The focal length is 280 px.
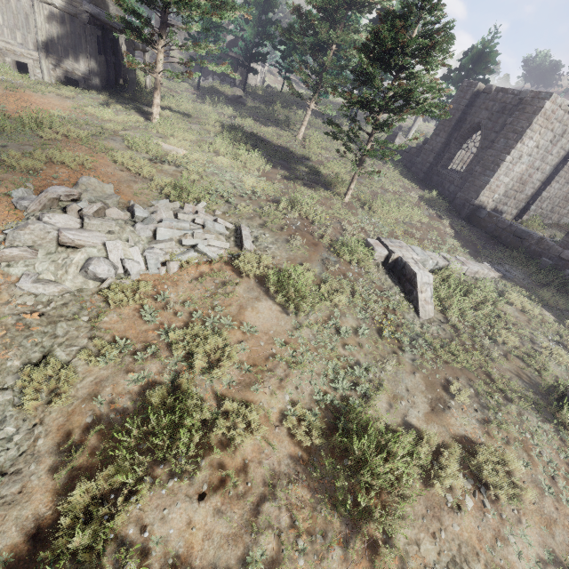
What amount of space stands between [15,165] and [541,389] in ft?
51.4

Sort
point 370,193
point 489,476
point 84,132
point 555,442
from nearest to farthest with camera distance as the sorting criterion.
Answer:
point 489,476
point 555,442
point 84,132
point 370,193

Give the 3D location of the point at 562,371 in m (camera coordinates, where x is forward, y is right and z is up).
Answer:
(8.67, 8.47, -2.64)

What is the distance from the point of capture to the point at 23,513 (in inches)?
141

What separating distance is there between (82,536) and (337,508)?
140 inches

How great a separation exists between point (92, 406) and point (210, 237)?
513 cm

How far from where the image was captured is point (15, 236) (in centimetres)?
598

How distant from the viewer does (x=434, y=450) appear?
584 cm

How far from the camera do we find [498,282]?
39.9ft

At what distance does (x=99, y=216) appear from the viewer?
738 centimetres

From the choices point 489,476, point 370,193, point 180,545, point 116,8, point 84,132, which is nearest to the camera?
point 180,545

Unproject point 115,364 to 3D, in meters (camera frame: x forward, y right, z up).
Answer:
(5.28, -3.14, -1.48)

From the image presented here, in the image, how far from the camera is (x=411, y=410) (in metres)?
6.46

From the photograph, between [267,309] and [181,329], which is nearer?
[181,329]

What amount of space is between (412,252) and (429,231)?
418 centimetres

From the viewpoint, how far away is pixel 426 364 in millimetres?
7590

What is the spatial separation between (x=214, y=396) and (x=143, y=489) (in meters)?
1.66

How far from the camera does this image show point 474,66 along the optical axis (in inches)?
1119

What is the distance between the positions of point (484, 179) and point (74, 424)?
2114cm

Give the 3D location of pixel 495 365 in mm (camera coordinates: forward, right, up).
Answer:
(8156, 6053, -2332)

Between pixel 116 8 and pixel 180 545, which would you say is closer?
pixel 180 545

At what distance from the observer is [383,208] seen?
1346cm

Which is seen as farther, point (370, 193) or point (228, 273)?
point (370, 193)
